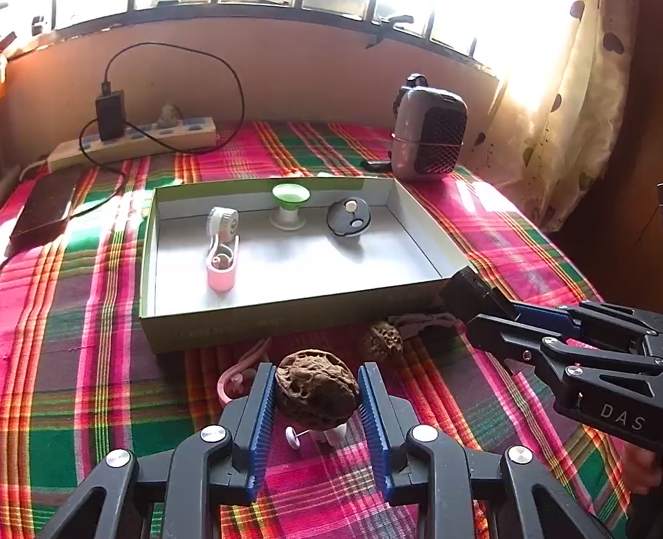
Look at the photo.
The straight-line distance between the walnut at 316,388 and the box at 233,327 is 9.3 cm.
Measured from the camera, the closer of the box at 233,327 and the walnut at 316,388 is the walnut.
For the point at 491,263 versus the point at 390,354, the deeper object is the point at 491,263.
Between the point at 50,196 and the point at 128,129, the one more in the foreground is the point at 50,196.
